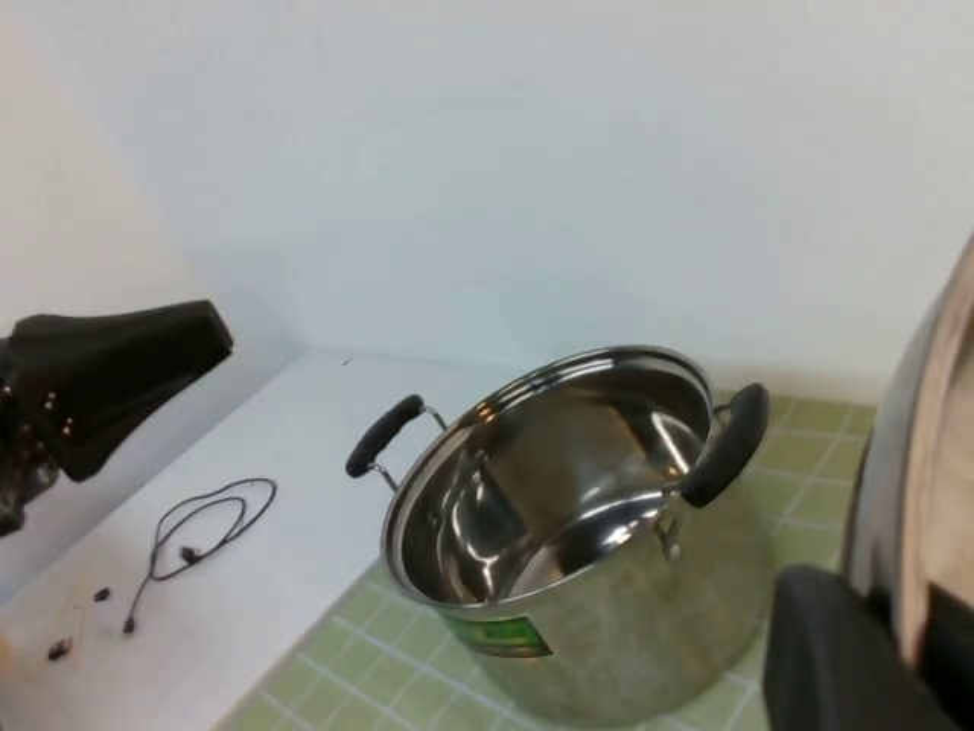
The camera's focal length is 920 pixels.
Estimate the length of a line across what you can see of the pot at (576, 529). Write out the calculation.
Real size ≈ 21.4 cm
Opposite edges: (400, 589), (748, 502)
Size in pixels = √((748 − 400)² + (589 − 502)²) = 359 px
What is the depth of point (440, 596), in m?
0.59
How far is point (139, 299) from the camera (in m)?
1.42
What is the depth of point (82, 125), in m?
1.31
